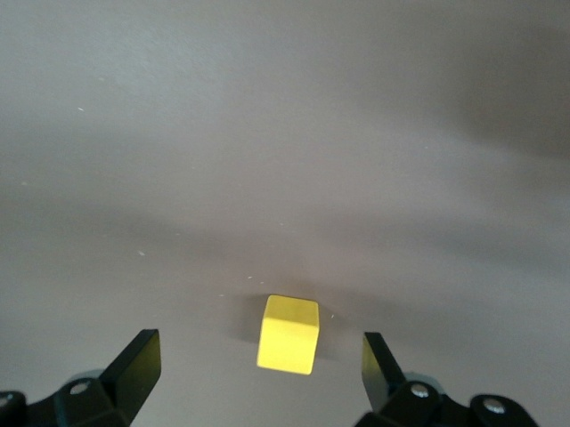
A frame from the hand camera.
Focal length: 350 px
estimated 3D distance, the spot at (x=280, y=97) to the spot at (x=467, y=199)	193 mm
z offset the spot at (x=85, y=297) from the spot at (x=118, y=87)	50 mm
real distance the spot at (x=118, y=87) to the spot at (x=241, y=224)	166 mm
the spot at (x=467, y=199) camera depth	314 mm
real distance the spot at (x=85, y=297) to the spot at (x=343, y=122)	314 mm
